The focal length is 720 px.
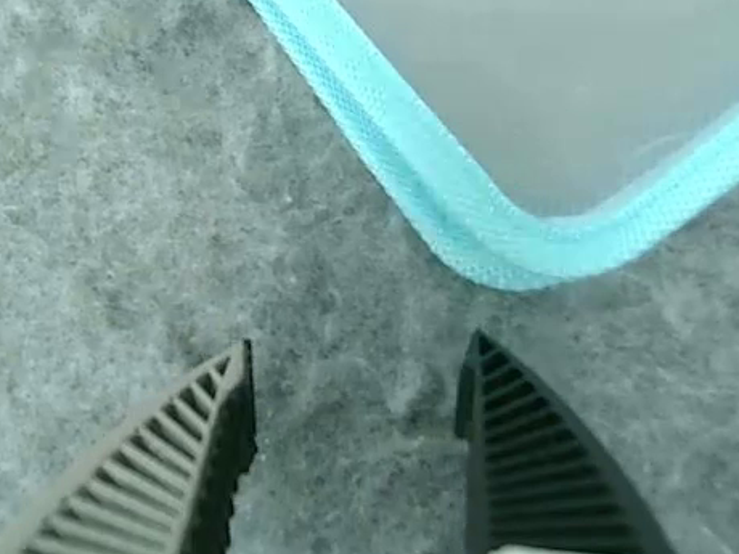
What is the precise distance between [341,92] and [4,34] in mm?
77

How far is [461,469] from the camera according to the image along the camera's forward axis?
0.137 m

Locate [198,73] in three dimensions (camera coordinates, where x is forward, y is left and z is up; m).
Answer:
(0.153, 0.037, 0.044)

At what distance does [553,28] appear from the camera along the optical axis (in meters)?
0.152

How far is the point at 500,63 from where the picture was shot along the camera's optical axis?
0.151m

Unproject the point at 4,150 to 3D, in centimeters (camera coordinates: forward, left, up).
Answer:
(15.2, 7.8, 2.7)

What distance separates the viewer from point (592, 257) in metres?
0.142

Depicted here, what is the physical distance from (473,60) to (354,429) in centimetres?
7.9

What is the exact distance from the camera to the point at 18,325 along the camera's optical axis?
5.72 inches

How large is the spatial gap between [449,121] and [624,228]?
0.132 ft

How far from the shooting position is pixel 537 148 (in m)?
0.147

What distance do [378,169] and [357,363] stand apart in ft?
0.131

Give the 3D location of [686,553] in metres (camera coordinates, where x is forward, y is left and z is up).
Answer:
(0.133, -0.056, -0.049)

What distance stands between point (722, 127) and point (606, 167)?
0.077 feet

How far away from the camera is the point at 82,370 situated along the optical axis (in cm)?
14.3

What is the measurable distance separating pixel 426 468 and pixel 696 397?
5.1 centimetres

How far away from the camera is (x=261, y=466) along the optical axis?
13.9 centimetres

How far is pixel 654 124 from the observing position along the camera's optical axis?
147 millimetres
